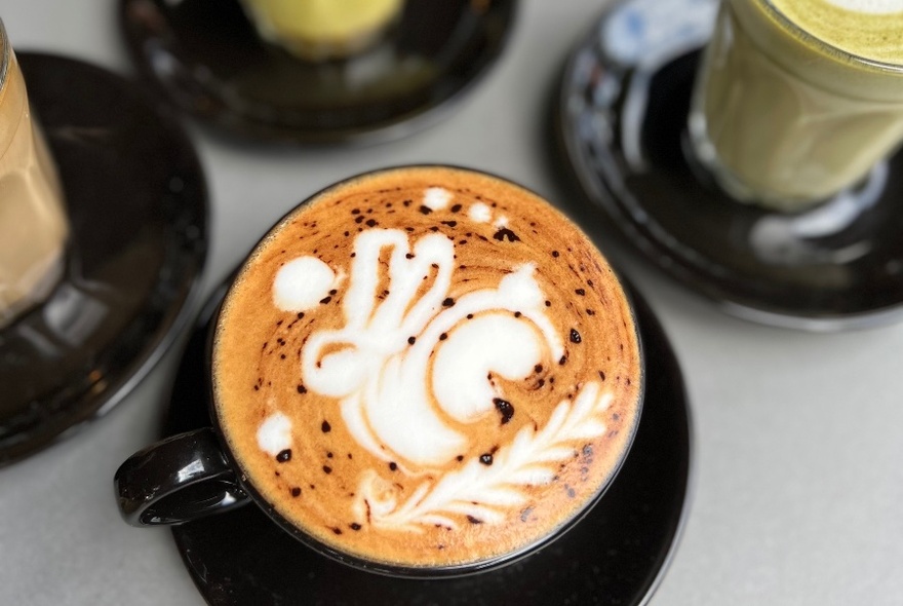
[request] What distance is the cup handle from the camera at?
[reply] 11.3 inches
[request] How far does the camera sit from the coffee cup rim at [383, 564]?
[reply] 11.2 inches
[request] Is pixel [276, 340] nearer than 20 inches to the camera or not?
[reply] yes
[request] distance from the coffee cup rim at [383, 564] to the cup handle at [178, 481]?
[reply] 1.9 inches
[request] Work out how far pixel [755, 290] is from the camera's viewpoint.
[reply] 14.8 inches
